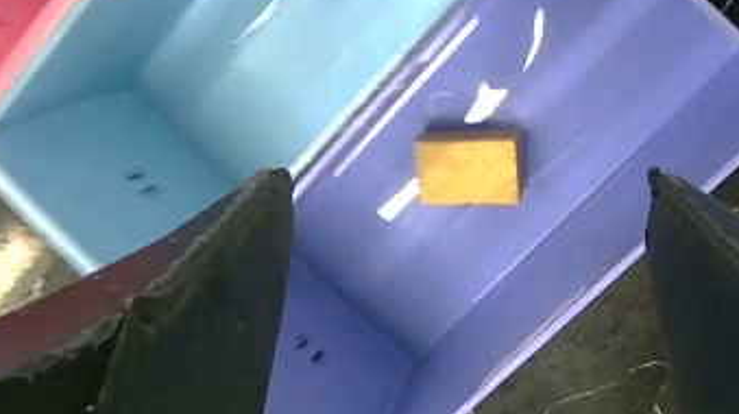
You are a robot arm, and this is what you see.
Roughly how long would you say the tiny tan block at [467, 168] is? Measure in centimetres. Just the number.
3.2
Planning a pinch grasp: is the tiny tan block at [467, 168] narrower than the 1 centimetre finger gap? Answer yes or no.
no
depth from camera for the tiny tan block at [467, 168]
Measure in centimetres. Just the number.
26.8
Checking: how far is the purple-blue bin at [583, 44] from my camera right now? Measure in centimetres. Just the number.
26.9
